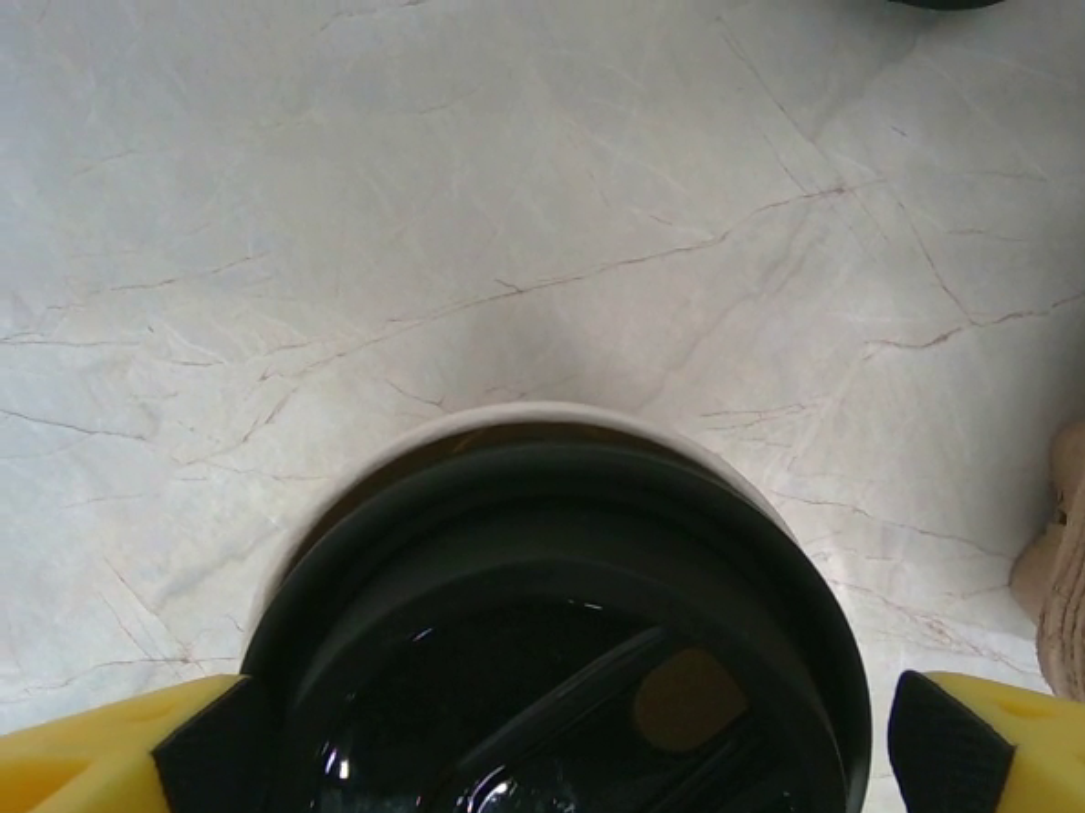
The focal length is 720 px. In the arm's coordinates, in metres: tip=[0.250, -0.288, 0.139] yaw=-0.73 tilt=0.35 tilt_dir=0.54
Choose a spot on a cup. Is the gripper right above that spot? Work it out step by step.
Cup: pixel (548, 676)
Where the gripper would land: (580, 712)
Offset right in the picture ≈ -0.005 m
Offset up in the picture ≈ 0.007 m
Picture right, in the arm's axes = (cos(yaw), sin(yaw)) = (cos(-0.73), sin(-0.73)) = (0.745, -0.667)
Picture up, in the arm's axes = (-sin(yaw), cos(yaw)) = (0.667, 0.745)
Move = offset right * picture right + offset up * picture up = -0.005 * (0.745, -0.667) + 0.007 * (0.667, 0.745) = (0.001, 0.009) m
Target = tip + move = (0.250, -0.288) + (0.001, 0.009) = (0.251, -0.279) m
Length of the move = sqrt(0.001^2 + 0.009^2) = 0.009 m
Lined up (within 0.02 m)? 0.009 < 0.02, so yes
